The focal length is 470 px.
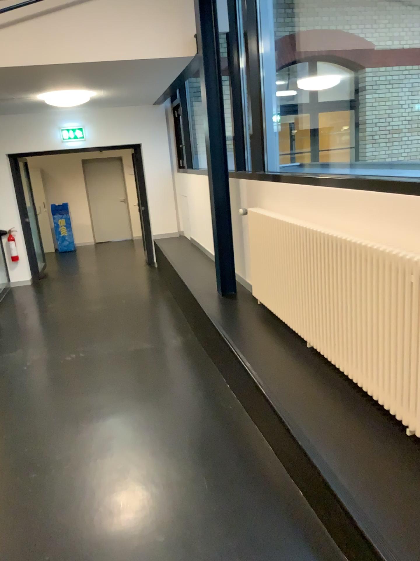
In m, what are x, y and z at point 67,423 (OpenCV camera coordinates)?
(-0.95, 0.99, 3.13)

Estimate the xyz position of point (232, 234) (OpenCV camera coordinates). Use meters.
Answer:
(0.21, -0.37, 4.36)

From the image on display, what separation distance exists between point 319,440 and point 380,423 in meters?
0.32

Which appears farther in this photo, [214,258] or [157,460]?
[214,258]

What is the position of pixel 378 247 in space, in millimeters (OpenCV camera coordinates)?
(729, -115, 2008)

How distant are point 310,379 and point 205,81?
280cm

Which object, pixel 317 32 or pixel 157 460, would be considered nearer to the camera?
pixel 157 460

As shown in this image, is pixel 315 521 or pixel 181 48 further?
pixel 181 48

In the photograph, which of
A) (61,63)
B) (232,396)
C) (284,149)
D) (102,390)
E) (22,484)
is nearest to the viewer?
(22,484)

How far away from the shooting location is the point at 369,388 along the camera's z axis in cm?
221

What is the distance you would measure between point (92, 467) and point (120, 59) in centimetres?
320

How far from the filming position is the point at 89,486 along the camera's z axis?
241cm

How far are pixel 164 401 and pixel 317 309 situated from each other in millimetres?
1332

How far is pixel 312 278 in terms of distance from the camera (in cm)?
271

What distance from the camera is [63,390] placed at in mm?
3678

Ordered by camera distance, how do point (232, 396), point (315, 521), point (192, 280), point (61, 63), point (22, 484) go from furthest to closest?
point (192, 280) > point (61, 63) > point (232, 396) > point (22, 484) > point (315, 521)

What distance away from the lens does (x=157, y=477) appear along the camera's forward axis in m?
2.42

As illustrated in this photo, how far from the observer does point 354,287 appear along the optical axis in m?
2.24

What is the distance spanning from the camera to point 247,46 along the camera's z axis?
382 cm

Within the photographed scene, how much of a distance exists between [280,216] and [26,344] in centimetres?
313

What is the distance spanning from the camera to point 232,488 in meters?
2.28

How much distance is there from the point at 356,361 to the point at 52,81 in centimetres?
388

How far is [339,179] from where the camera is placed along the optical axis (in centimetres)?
252
